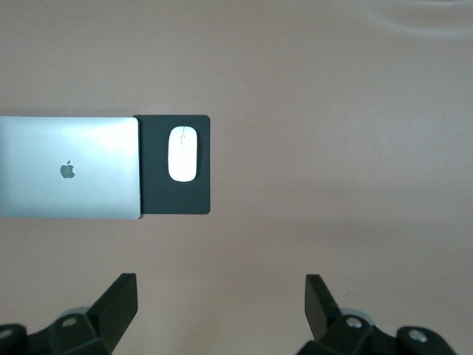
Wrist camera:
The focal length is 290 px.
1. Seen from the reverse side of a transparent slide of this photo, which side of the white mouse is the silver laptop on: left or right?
Right.
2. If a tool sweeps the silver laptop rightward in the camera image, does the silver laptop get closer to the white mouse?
Yes.
